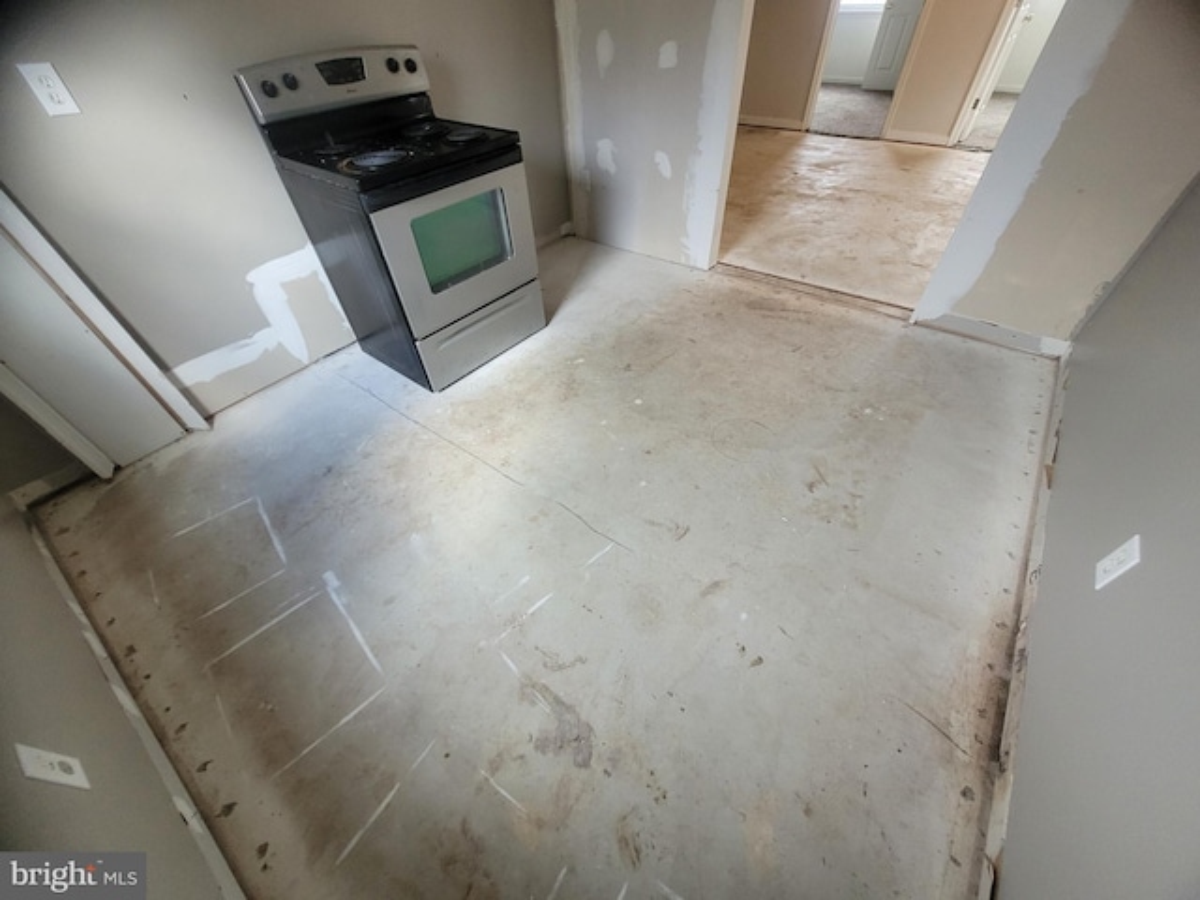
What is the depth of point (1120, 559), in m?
0.878
